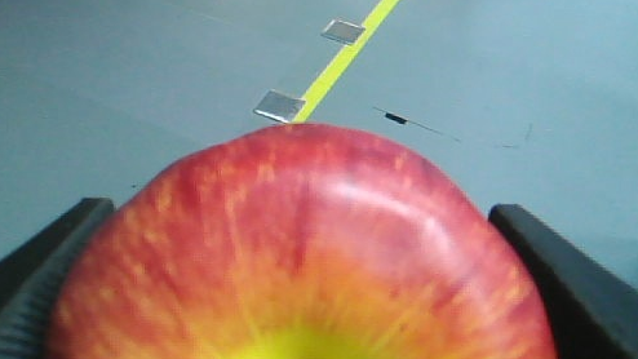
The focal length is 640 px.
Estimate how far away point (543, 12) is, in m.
2.294
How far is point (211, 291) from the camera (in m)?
0.086
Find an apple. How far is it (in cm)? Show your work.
Pixel: (301, 270)
Edge pixels: (70, 271), (526, 271)
Span in pixels = 526 - 70 = 456 px
Physical span ≈ 6.7 cm
Depth = focal length × physical span / span in pixels = 640 × 6.7 / 456 = 9.4 cm
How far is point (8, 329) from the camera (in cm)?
7.9
